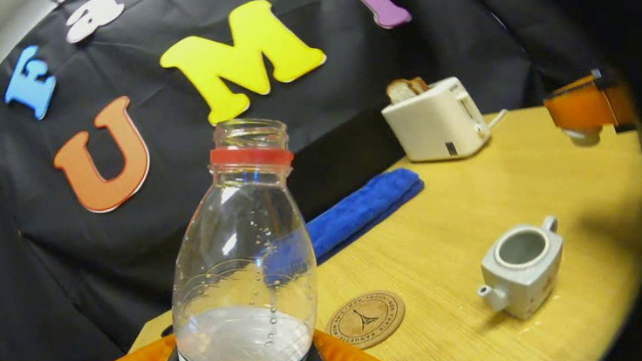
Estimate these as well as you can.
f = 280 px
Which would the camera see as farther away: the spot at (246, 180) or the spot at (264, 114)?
The spot at (264, 114).
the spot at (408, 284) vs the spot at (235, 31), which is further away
The spot at (235, 31).
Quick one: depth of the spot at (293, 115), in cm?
About 60.8cm.
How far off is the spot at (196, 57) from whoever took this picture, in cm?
About 55.8cm.
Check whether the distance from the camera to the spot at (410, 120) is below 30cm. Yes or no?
No.
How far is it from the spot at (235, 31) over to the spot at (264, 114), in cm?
About 26.8cm.
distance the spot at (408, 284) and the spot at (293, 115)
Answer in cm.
About 46.3cm.
